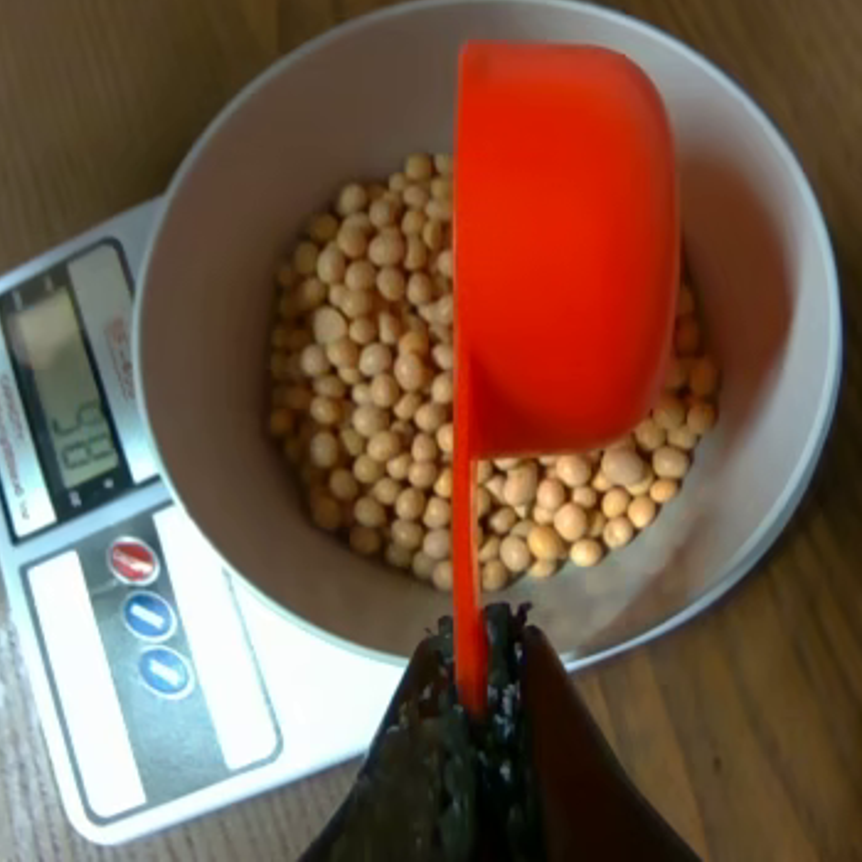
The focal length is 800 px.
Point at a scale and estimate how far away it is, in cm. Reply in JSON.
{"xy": [203, 703], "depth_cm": 19.3}
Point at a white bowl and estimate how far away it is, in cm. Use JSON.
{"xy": [350, 102], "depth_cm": 15.8}
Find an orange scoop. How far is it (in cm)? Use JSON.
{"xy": [570, 232], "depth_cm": 10.8}
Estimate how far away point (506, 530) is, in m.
0.166
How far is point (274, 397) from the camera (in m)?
0.172
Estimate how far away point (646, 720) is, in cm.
19.9
